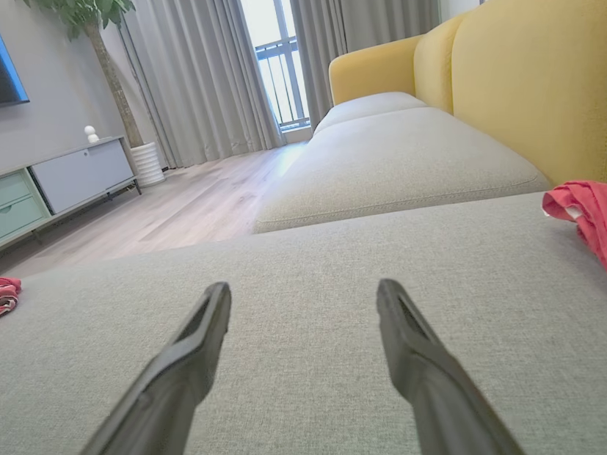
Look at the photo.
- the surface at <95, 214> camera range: 2.773 metres
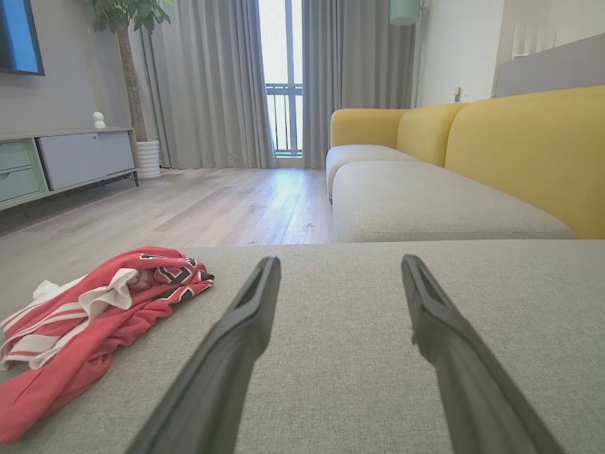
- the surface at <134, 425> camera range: 0.214 metres
